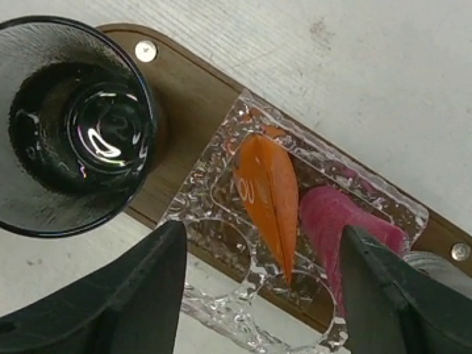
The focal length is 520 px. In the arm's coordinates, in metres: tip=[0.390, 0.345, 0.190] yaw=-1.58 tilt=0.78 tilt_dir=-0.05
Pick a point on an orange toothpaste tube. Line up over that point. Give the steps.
Orange toothpaste tube: at (270, 195)
Where the gripper would land: (258, 220)
Error right in the picture: about 0.003 m
Error up in the picture: about 0.009 m
Picture right, in the arm's axes = (cos(yaw), sin(yaw)) = (cos(-1.58), sin(-1.58)) = (-0.009, -1.000)
Picture up, in the arm's axes = (-sin(yaw), cos(yaw)) = (1.000, -0.009)
Move = error right * picture right + error up * picture up = 0.003 * (-0.009, -1.000) + 0.009 * (1.000, -0.009) = (0.009, -0.003) m
Target = tip + move = (0.390, 0.345) + (0.009, -0.003) = (0.399, 0.342) m
Distance to move = sqrt(0.009^2 + (-0.003)^2) = 0.009 m
Already lined up (within 0.02 m)? 0.009 < 0.02, so yes
